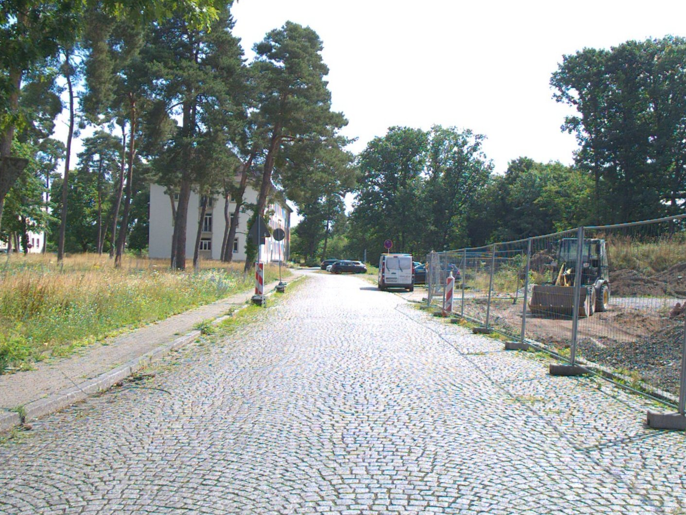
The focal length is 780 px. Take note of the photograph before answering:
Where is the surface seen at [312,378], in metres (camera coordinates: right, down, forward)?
(-0.39, 1.46, 9.93)

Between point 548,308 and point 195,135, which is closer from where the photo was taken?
point 548,308

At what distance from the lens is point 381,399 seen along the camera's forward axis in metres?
8.51

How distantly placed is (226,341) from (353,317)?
7.42m

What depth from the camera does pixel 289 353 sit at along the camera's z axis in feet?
41.9

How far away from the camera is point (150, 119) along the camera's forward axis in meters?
54.4

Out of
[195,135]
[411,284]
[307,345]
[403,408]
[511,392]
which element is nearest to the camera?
[403,408]

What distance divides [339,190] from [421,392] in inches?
1903

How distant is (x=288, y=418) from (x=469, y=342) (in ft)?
28.5

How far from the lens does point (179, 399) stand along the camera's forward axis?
8.55 metres

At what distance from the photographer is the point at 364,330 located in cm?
1738

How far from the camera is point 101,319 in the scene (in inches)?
595

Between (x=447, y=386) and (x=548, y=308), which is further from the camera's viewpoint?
(x=548, y=308)

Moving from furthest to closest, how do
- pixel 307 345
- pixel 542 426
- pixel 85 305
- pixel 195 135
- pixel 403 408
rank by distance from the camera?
pixel 195 135
pixel 85 305
pixel 307 345
pixel 403 408
pixel 542 426

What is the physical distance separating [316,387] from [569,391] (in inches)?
118

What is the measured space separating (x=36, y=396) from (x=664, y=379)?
814 cm

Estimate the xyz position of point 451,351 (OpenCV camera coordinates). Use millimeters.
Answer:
(1897, 1575, 13774)

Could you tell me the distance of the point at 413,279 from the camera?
43.7 meters

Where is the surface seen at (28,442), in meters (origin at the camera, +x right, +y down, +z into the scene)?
(-2.66, 1.49, 6.62)

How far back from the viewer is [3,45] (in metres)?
10.1

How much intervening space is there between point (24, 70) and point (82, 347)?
524 cm

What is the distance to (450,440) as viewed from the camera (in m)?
6.63

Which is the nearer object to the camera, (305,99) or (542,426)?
(542,426)
